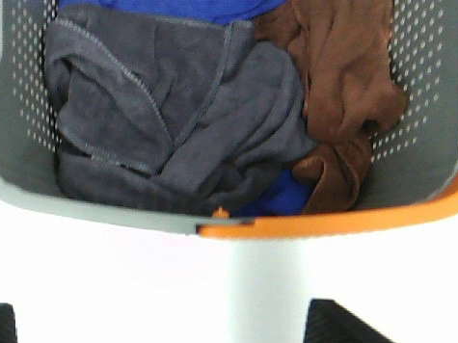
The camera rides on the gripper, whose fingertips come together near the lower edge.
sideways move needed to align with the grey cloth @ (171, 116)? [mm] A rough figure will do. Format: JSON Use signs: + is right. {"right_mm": 12}
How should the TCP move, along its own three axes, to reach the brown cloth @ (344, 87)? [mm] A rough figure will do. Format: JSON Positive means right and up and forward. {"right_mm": 129, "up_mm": 35, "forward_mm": 231}
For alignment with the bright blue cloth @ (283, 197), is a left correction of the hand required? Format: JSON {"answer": false}
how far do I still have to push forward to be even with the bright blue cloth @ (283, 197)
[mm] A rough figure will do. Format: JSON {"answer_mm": 217}
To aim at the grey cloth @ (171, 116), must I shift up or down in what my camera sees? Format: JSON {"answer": "up"}
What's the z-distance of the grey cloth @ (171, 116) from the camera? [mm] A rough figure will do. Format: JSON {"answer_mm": 365}
